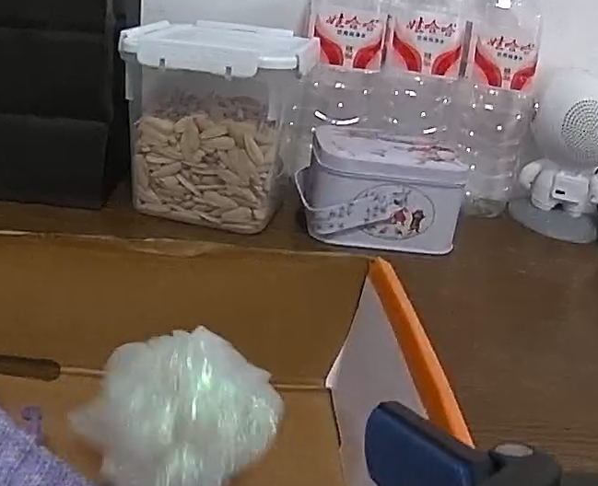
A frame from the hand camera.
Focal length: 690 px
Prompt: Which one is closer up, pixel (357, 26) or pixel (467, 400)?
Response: pixel (467, 400)

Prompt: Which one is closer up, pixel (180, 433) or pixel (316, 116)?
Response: pixel (180, 433)

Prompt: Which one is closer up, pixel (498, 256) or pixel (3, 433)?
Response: pixel (3, 433)

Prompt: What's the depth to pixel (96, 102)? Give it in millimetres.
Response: 442 millimeters

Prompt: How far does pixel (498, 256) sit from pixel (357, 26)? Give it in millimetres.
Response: 196 millimeters

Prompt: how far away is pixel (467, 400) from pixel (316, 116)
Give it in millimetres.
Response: 254 millimeters

